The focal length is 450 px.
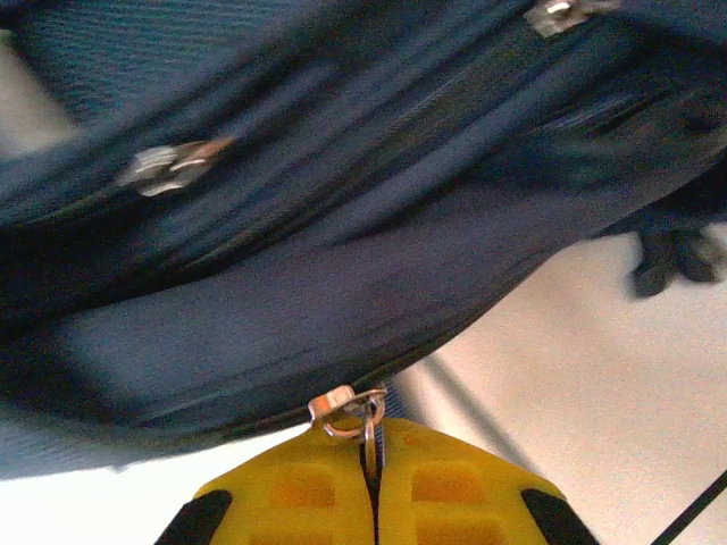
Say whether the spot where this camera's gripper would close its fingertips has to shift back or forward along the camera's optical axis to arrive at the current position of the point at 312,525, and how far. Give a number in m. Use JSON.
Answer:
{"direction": "back", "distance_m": 0.036}

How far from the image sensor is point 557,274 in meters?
0.150

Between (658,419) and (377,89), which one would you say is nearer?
(377,89)

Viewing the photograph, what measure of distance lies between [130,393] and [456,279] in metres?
0.064

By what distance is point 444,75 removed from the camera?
0.087 metres

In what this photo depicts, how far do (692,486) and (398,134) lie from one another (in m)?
0.150

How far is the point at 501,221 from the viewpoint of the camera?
89mm

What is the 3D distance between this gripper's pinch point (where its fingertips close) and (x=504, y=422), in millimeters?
70

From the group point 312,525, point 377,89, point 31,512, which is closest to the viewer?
point 312,525

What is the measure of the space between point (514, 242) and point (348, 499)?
5.6cm

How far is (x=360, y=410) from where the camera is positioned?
0.082 m

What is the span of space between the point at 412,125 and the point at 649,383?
12.3cm

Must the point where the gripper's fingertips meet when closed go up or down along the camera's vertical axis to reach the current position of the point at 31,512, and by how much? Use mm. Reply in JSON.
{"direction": "down", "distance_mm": 40}

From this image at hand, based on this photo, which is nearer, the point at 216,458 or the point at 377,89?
the point at 377,89

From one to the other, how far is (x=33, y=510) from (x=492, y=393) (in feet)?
0.496

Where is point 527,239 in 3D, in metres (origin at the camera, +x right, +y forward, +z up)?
(0.033, 0.089, 0.008)

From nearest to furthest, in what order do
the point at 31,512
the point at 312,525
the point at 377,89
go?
the point at 312,525 → the point at 377,89 → the point at 31,512

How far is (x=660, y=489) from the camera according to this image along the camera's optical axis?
14.5 cm

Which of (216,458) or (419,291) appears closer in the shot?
(419,291)

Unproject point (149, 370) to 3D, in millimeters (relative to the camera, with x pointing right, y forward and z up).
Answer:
(-39, 80, -17)

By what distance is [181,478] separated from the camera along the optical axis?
142 mm

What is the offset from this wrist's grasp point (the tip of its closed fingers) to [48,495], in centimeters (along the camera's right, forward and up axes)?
(-10.2, 4.8, -3.5)

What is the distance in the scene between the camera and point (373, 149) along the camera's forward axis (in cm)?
8.8

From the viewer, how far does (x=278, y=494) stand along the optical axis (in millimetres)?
66

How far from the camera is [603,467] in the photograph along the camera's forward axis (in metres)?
0.145

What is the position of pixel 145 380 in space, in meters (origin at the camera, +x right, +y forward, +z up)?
(-0.039, 0.080, -0.019)
